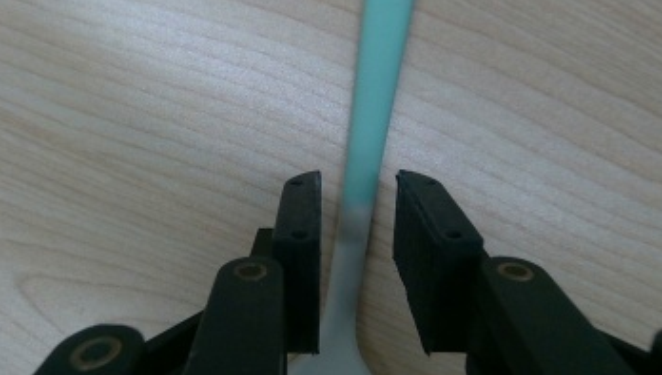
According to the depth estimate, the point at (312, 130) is 0.123 m from the camera.
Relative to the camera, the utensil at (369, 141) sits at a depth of 0.120 m.
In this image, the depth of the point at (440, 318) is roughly 0.077 m.
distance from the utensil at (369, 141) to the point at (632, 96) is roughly 0.081 m
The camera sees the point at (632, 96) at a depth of 0.125 m.
